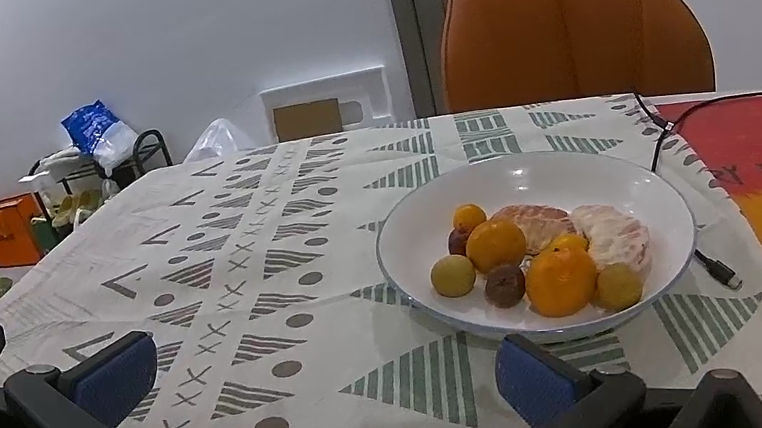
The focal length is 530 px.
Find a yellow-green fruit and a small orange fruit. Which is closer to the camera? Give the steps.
Yellow-green fruit: at (452, 278), depth ≈ 31.7 cm
Small orange fruit: at (558, 278), depth ≈ 27.0 cm
Compare the depths: 27.0 < 31.7
Closer to the camera: small orange fruit
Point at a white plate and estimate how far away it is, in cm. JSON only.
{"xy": [551, 178], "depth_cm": 37.8}
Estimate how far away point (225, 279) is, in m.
0.422
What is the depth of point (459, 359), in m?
0.281
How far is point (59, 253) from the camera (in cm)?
56.6
